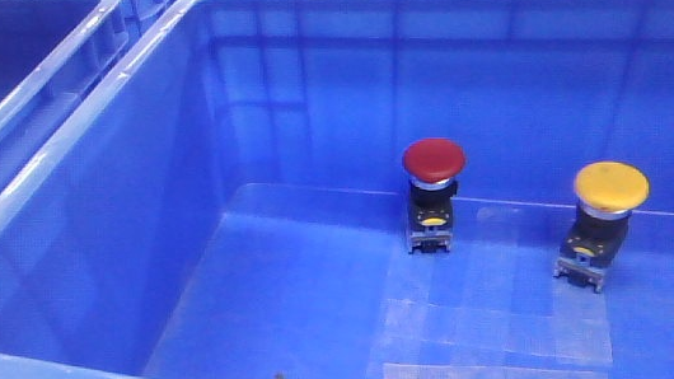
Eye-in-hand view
How much is the distance from the red button at <434, 159> to the yellow button at <612, 186> (cm)? Number only.
10.1
the red button at <434, 159> how wide
Use cm. Number only.
3.8
Report the depth value at the yellow button at <612, 186>. Use cm. Number only.
36.0
